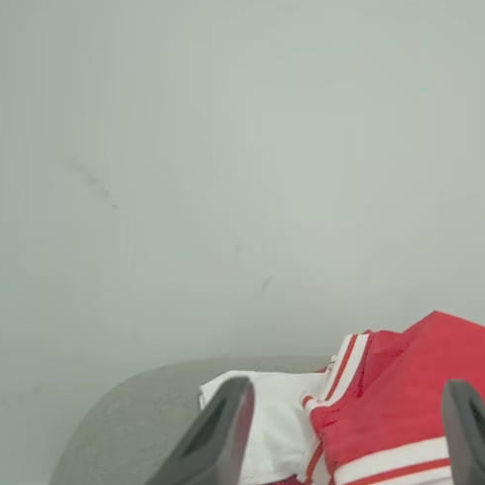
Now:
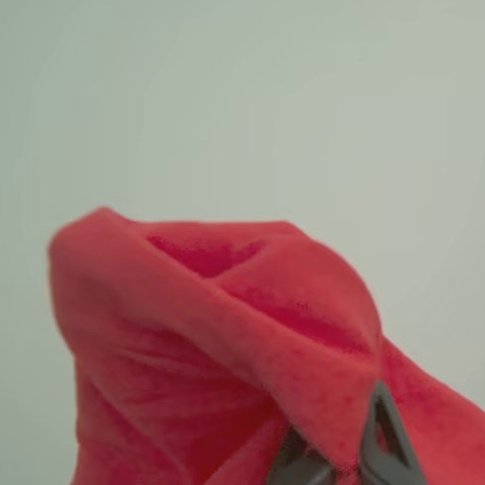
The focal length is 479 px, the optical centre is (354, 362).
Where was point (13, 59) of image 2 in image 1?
out of view
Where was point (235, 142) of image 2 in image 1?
out of view
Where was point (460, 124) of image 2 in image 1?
out of view
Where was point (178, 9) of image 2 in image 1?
out of view
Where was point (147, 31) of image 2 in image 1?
out of view
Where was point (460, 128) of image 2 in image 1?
out of view
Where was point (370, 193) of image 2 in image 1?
out of view
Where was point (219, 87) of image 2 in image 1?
out of view
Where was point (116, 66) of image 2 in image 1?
out of view
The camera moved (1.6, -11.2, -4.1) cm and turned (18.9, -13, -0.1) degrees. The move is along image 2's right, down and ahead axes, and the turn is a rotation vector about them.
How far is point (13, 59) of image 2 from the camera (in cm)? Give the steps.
Same point in image 1: out of view, so can't triangulate
Depth by eye ~ 38.5 cm
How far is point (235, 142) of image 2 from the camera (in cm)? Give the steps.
Same point in image 1: out of view, so can't triangulate
Depth by eye ~ 42.2 cm
